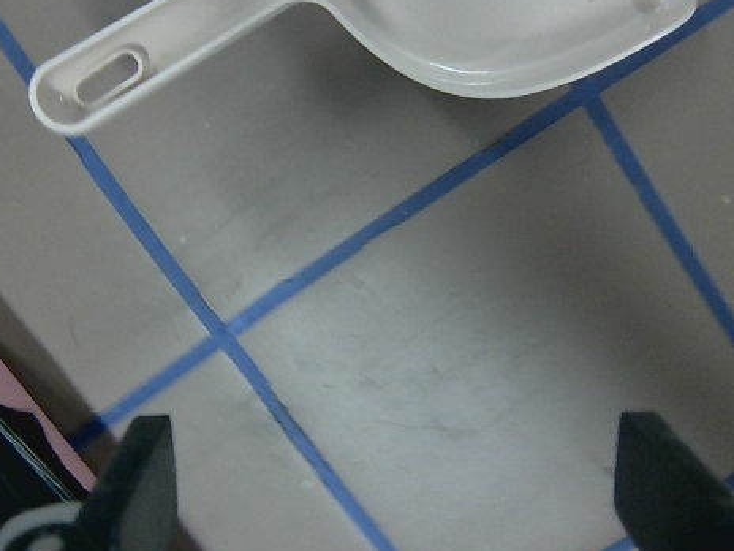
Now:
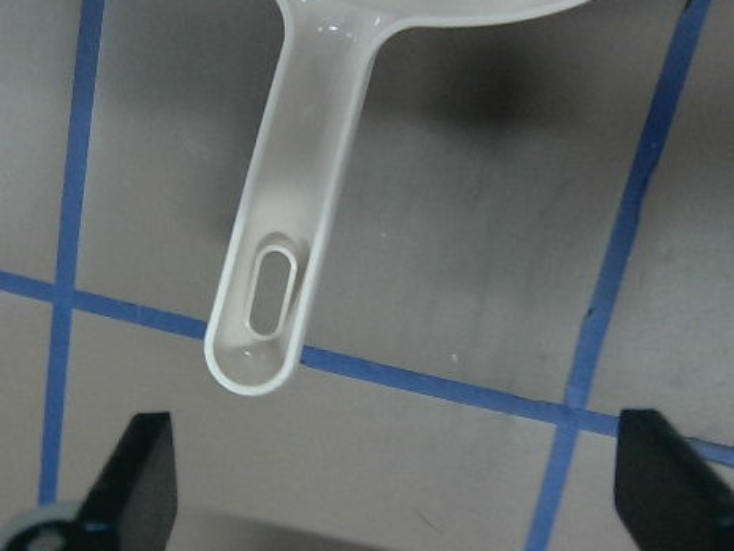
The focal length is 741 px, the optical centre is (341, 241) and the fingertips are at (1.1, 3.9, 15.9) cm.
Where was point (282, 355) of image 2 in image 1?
[85, 119]
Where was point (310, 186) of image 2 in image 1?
[187, 40]
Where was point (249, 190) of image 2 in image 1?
[147, 9]
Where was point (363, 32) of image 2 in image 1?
out of view
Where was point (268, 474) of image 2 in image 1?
out of view
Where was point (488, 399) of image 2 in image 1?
[181, 283]
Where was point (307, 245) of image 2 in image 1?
[157, 74]
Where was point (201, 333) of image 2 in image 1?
[28, 76]
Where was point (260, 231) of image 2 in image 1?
[132, 38]
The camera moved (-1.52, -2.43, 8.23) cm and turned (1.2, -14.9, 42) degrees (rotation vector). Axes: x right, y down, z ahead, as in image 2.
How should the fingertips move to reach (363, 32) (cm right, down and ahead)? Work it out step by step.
In image 1: out of view, so can't triangulate
Estimated depth ≈ 26.0 cm
Right of the camera = (x − centre x) × depth / focal length = (363 − 341) × 26.0 / 741 = 0.8 cm
Down from the camera = (y − centre y) × depth / focal length = (32 − 241) × 26.0 / 741 = -7.3 cm
From the fingertips = (right, down, depth) − fingertips = (0.8, -7.3, 26.0) − (1.1, 3.9, 15.9) = (-0.3, -11.2, 10.1) cm
Between the fingers? no
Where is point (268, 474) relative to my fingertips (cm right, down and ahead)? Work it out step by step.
In image 1: out of view, so can't triangulate
Estimated depth ≈ 35.5 cm
Right of the camera = (x − centre x) × depth / focal length = (268 − 341) × 35.5 / 741 = -3.5 cm
Down from the camera = (y − centre y) × depth / focal length = (474 − 241) × 35.5 / 741 = 11.2 cm
From the fingertips = (right, down, depth) − fingertips = (-3.5, 11.2, 35.5) − (1.1, 3.9, 15.9) = (-4.6, 7.3, 19.6) cm
Between the fingers? no
